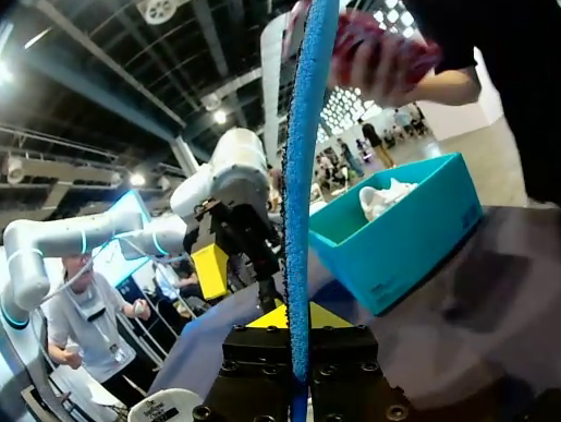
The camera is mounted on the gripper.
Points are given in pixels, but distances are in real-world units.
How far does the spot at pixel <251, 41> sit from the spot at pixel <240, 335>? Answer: About 6.51 m, straight-line.
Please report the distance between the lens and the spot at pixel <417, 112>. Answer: That's 5.63 m.
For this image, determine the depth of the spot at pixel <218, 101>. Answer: Somewhere near 6.05 m.
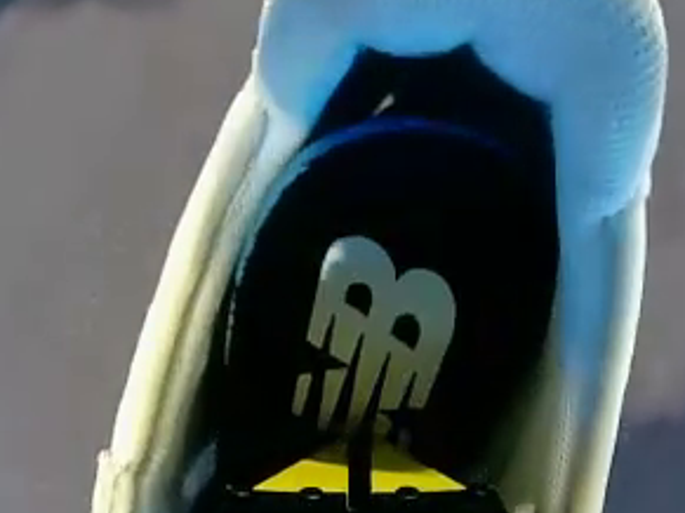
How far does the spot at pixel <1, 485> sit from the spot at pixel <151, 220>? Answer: About 0.13 m, straight-line.
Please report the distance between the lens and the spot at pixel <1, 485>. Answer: That's 0.15 m.
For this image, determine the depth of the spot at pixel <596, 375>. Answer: Somewhere near 0.06 m.
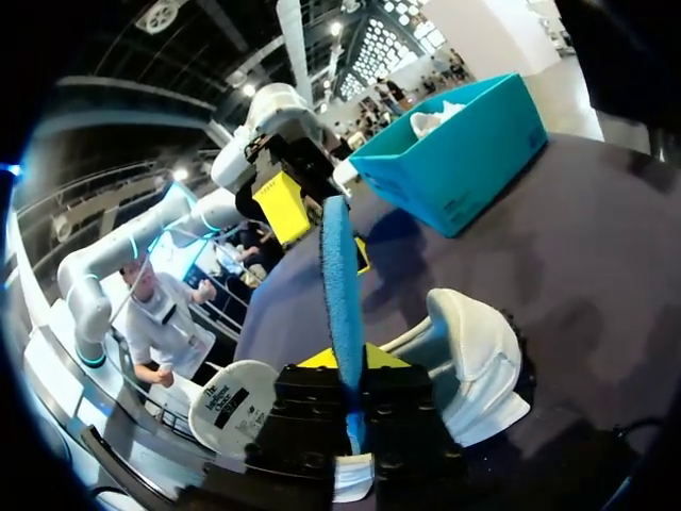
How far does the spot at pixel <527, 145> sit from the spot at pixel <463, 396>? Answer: About 0.38 m, straight-line.
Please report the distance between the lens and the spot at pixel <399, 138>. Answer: That's 0.55 m.
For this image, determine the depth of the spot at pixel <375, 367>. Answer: Somewhere near 0.09 m.
